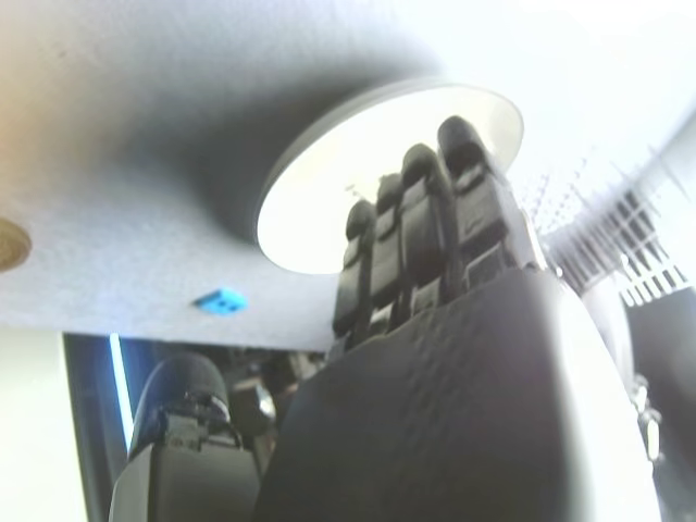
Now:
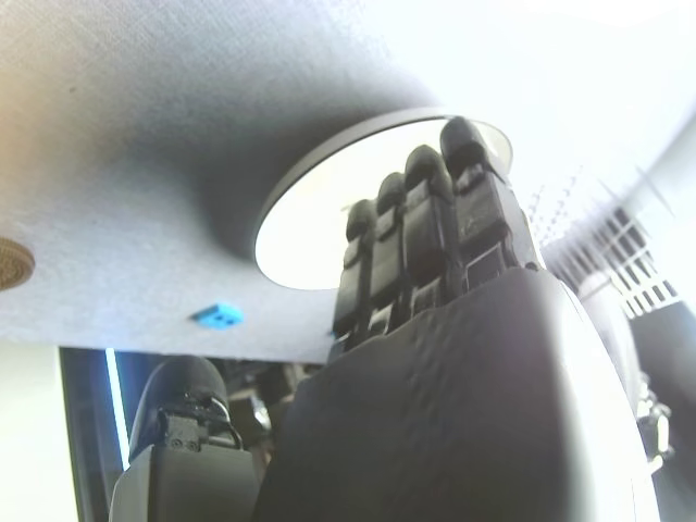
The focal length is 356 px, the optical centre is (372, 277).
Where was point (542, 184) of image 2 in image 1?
[551, 165]
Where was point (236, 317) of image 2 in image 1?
[239, 303]
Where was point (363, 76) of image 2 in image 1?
[368, 43]
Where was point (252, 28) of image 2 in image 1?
out of view
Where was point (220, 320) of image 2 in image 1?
[223, 306]
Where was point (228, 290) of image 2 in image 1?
[231, 275]
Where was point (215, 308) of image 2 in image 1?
[218, 293]
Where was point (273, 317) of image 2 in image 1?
[277, 303]
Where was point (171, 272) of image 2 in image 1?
[172, 255]
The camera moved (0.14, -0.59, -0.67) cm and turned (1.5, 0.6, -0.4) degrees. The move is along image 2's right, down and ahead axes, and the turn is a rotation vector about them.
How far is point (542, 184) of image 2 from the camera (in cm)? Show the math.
In image 1: (551, 165)
Lens distortion: small
Without the rotation = (551, 165) rotated by (-1.5, -0.6, 0.4) degrees = (546, 177)
Parallax in y = 177 − 184 = -7 px, too small to triangulate
Depth by eye ≈ 36.5 cm
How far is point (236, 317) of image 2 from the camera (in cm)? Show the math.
In image 1: (239, 303)
Lens distortion: small
Without the rotation = (239, 303) rotated by (-1.5, -0.6, 0.4) degrees = (234, 312)
Parallax in y = 312 − 317 = -5 px, too small to triangulate
Depth by eye ≈ 34.5 cm
